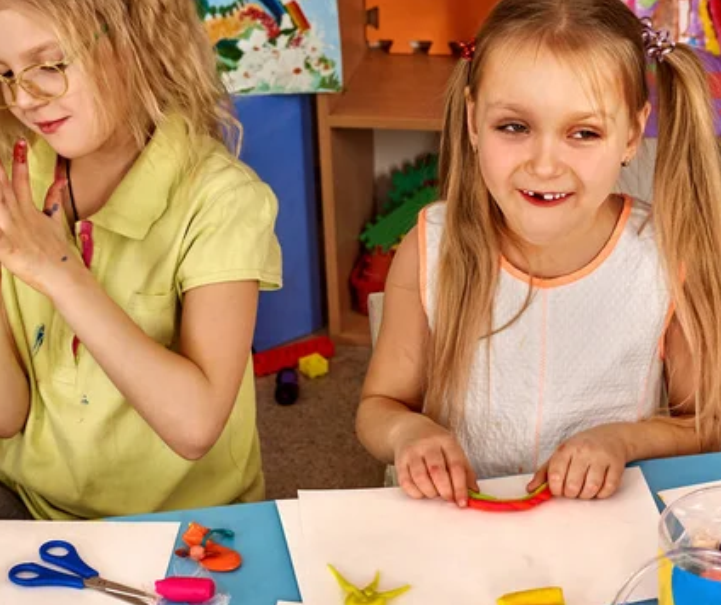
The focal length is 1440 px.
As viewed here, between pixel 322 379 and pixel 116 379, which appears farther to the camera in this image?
pixel 322 379

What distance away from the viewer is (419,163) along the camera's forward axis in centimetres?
296

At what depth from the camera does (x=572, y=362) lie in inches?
59.7

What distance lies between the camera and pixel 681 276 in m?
1.47

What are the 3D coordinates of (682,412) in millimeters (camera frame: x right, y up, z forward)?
(324, -110, 1454)

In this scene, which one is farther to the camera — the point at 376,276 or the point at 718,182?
the point at 376,276

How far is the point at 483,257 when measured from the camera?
4.86ft

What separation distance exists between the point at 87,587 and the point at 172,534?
94mm

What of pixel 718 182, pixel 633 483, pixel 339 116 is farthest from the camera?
pixel 339 116

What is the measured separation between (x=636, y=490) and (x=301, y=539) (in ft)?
0.93

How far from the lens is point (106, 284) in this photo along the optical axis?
147 cm

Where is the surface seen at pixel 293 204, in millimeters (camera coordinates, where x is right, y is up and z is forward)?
(-127, 185, 2717)

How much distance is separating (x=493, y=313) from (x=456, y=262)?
0.24 ft

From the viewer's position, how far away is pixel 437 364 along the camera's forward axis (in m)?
1.49

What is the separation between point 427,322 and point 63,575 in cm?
54

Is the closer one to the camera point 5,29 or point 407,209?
point 5,29

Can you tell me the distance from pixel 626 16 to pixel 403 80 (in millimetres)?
1399

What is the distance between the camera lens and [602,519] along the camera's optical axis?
1.16 m

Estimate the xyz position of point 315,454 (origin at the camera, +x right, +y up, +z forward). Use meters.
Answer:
(-0.08, -0.26, 2.42)

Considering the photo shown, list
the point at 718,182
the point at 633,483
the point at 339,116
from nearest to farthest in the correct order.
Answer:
the point at 633,483, the point at 718,182, the point at 339,116

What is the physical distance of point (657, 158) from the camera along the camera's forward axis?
1457 mm

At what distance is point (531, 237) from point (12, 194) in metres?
0.52

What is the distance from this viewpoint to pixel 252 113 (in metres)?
2.60
